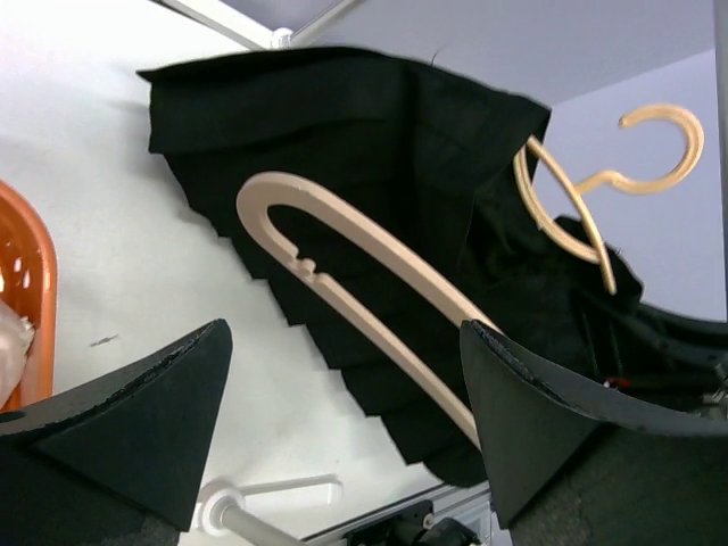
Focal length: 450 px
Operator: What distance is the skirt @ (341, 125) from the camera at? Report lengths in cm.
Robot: ~32.1cm
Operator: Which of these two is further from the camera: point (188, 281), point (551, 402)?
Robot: point (188, 281)
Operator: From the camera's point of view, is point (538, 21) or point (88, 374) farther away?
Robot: point (538, 21)
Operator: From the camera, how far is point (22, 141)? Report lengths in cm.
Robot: ~44.6cm
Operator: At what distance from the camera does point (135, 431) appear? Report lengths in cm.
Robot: ~8.7cm
